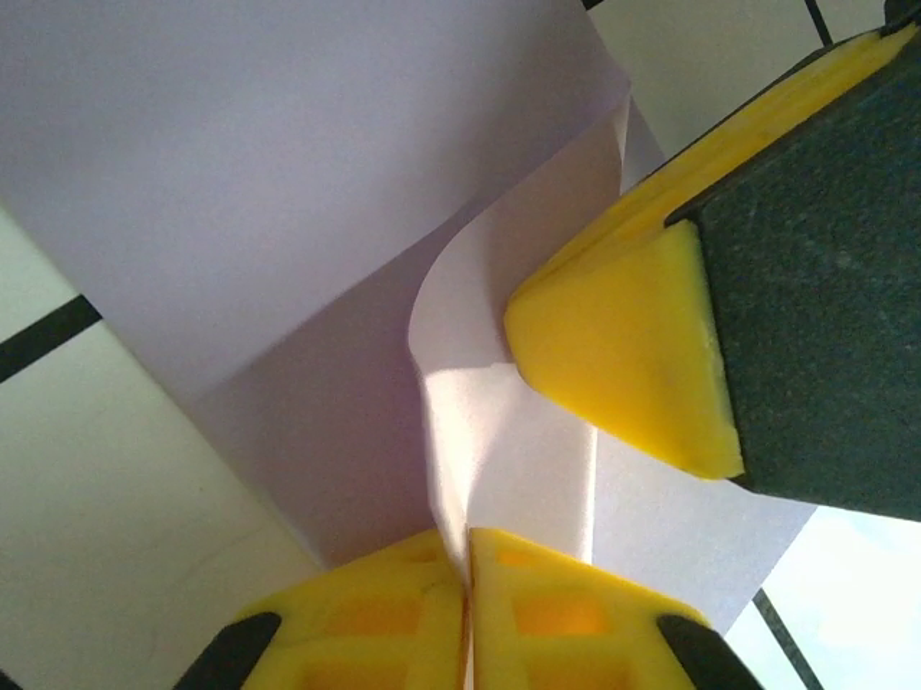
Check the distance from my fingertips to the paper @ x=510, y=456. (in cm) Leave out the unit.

1.8

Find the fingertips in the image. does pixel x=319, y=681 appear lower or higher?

lower

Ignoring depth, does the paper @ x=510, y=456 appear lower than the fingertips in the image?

no

